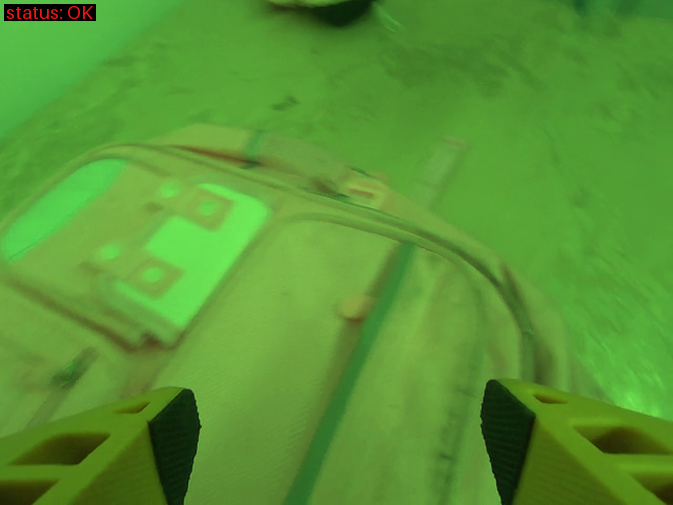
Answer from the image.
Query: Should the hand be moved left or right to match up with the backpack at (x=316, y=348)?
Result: left
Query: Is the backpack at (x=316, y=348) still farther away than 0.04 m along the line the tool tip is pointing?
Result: yes
